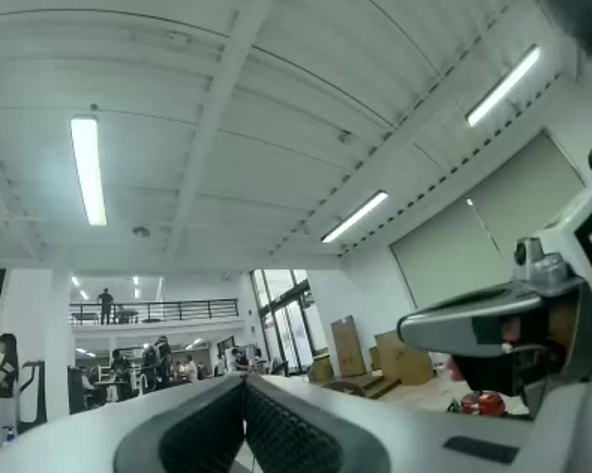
Now determine: the point at x=276, y=243 or the point at x=155, y=104, which is farther from the camera? Return JSON.

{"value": "point at x=276, y=243"}

How far away does the point at x=439, y=237 sit from the point where this was shot, in meters? Return JSON.

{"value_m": 3.95}

Please compute the straight-line distance between the point at x=155, y=104 and the point at x=439, y=237. Measure in meters. Return JSON.

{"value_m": 4.51}

what depth is the point at x=102, y=127 at
Measure in meters. Return JSON.

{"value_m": 1.26}

Depth of the point at x=56, y=225 from the viewer, in meters? Return JSON.

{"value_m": 1.69}

